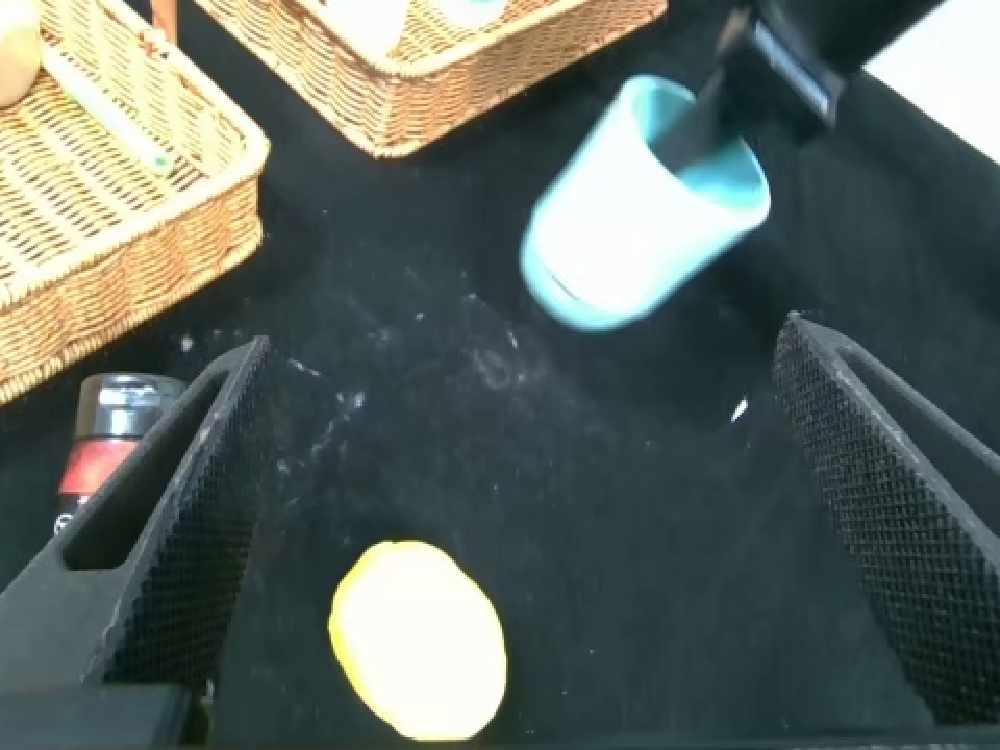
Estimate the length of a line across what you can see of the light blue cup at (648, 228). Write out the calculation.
Physical size ≈ 7.1 cm
Endpoints: (573, 157), (692, 271)
Apparent size = √((692 - 573)² + (271 - 157)²) = 165 px
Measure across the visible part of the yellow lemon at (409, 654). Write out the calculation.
Physical size ≈ 5.9 cm
Endpoints: (363, 701), (478, 586)
Apparent size = √((478 - 363)² + (701 - 586)²) = 163 px
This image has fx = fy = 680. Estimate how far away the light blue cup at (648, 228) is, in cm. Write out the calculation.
Depth = focal length × physical size / apparent size = 680 × 7.1 / 165 = 29.3 cm
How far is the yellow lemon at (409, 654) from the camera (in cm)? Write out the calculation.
Depth = focal length × physical size / apparent size = 680 × 5.9 / 163 = 24.6 cm
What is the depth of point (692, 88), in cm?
58.5
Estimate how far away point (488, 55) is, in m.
0.441
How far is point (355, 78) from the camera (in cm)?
41.1
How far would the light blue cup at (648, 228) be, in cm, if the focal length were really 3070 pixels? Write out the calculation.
Depth = focal length × physical size / apparent size = 3070 × 7.1 / 165 = 132.1 cm
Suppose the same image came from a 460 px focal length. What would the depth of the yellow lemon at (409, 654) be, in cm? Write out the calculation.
Depth = focal length × physical size / apparent size = 460 × 5.9 / 163 = 16.7 cm
